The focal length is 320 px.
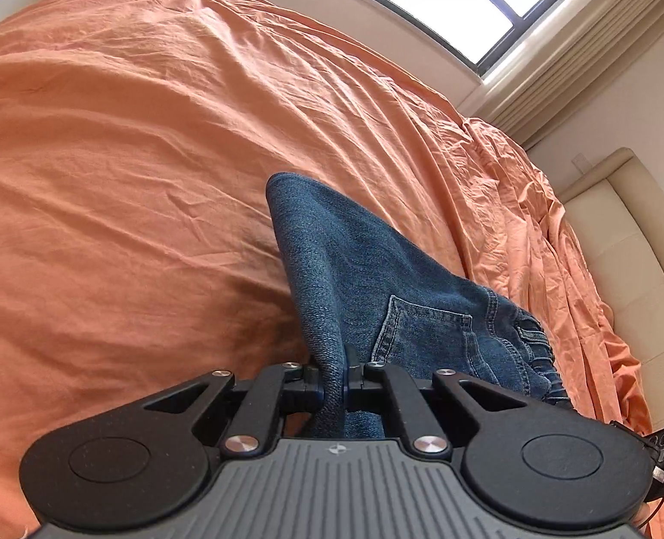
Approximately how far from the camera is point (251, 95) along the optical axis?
33.8 centimetres

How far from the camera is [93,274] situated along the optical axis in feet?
0.532

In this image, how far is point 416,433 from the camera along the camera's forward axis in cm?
6.3

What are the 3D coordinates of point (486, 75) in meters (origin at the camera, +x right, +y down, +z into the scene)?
(0.925, -1.180, 1.517)

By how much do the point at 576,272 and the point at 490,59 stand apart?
1.526m

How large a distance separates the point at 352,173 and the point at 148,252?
9.81 inches

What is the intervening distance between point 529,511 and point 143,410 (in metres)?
0.087

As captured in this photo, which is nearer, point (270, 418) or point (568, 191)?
point (270, 418)

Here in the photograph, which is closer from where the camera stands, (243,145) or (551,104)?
(243,145)

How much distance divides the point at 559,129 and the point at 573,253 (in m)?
1.419

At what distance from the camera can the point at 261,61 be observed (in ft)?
1.369

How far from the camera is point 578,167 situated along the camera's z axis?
4.768ft

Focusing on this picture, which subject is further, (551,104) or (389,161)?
(551,104)

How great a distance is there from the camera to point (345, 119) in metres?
0.450

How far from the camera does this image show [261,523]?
39mm

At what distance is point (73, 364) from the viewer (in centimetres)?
13.0

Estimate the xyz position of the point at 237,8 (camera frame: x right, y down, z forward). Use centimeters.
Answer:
(-20.9, -57.6, 51.0)

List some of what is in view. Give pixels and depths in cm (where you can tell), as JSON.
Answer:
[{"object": "dark blue denim pants", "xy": [362, 266]}, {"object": "wrinkled orange bedsheet", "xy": [142, 180], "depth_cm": 21.4}]
